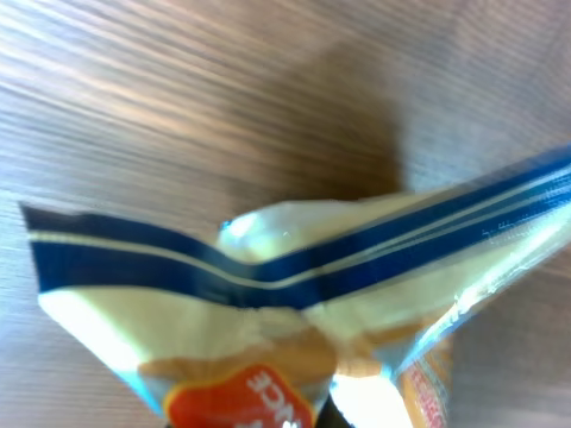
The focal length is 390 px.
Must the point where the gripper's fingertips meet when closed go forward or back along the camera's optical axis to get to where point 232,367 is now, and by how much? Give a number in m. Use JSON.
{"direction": "back", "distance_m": 0.022}

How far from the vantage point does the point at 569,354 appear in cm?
19.7

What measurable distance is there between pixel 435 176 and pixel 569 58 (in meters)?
0.053

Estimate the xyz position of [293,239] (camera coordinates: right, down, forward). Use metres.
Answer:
(0.002, 0.008, 0.115)

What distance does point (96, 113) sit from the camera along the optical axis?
3.74 inches

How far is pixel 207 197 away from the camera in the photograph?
112mm

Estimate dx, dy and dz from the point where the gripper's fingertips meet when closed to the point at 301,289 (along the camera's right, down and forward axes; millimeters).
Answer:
(11, -12, 15)

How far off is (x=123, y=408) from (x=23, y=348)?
0.043 meters

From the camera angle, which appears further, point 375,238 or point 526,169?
point 526,169

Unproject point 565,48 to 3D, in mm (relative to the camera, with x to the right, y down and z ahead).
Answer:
(86, -51, 123)

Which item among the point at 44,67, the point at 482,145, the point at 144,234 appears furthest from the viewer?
the point at 482,145

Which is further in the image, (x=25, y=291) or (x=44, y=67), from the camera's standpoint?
(x=25, y=291)

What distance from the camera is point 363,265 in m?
0.114

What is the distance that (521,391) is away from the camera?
20.1cm

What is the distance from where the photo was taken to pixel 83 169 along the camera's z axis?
10.0 centimetres

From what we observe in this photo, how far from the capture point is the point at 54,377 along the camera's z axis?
0.125 meters

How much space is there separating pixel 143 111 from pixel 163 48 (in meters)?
0.016

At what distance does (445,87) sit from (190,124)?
7.6 centimetres

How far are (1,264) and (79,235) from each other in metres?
0.025

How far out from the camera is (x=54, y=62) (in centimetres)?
8.8

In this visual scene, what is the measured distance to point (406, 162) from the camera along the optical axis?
0.410 ft

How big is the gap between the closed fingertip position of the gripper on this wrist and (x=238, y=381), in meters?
0.027

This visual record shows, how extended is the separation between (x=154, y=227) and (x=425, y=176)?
0.288 feet

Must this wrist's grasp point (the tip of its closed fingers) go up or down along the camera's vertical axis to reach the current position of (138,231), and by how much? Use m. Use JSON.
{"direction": "up", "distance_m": 0.029}

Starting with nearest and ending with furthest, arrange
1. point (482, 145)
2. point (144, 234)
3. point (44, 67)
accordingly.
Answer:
point (44, 67), point (144, 234), point (482, 145)

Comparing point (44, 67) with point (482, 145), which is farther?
point (482, 145)

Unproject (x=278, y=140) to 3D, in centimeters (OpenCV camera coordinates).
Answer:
(-0.2, -2.1, 11.1)
